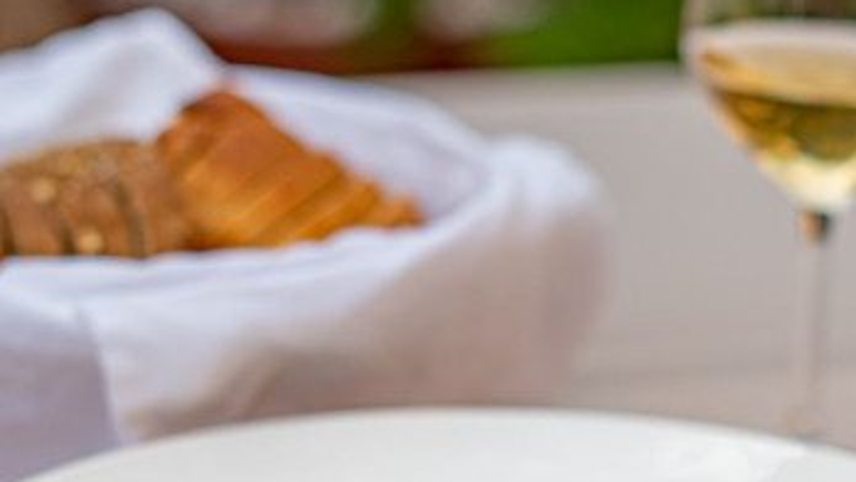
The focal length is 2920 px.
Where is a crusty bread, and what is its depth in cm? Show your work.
Pixel: (264, 180)
Endpoints: (158, 141), (419, 222)
Apparent size = √((419 - 158)² + (222 - 141)²) = 273 px
Physical size ≈ 8.2 cm
Depth = focal length · physical size / apparent size = 2920 · 8.2 / 273 = 87.7 cm
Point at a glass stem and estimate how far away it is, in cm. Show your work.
Pixel: (810, 325)
Endpoints: (805, 436), (815, 212)
Apparent size = √((815 - 805)² + (436 - 212)²) = 224 px
Physical size ≈ 6.7 cm
Depth = focal length · physical size / apparent size = 2920 · 6.7 / 224 = 87.3 cm
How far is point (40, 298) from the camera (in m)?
0.80
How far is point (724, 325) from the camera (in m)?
0.98
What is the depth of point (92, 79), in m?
1.00
